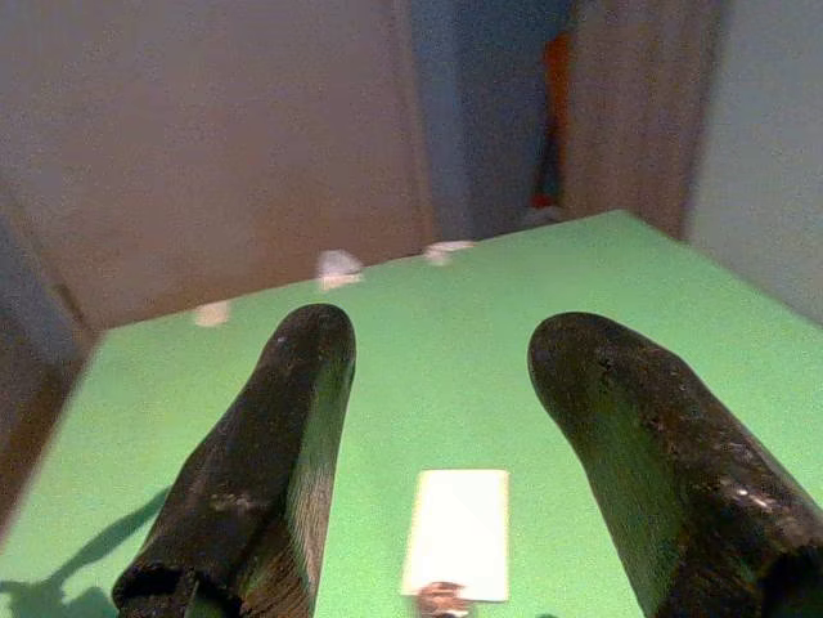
1. Would you mind estimating how wide the white card near x=457, y=532 is?
5.4 cm
